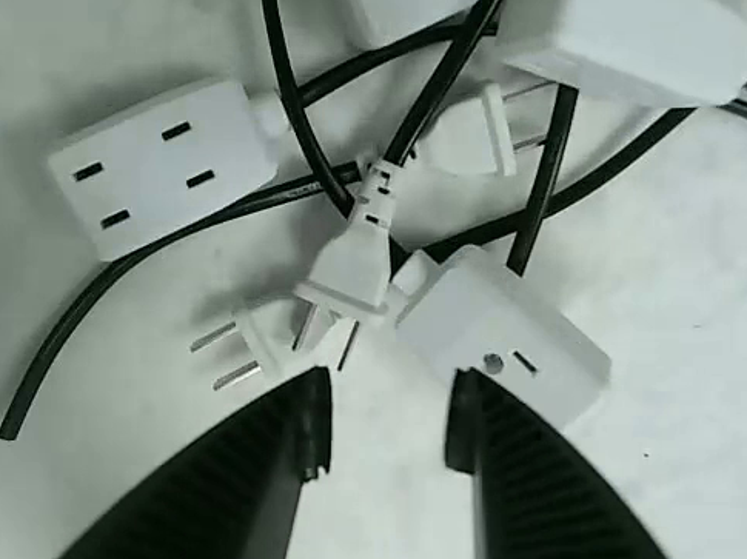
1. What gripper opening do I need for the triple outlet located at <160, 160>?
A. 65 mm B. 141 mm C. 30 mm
C
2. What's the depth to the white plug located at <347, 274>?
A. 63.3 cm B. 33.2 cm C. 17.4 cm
C
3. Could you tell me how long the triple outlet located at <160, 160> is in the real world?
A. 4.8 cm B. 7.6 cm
A
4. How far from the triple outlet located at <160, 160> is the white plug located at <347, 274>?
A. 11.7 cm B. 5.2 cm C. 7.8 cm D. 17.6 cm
B
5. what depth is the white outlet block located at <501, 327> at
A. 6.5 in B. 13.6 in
A
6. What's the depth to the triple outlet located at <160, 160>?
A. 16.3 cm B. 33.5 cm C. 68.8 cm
A
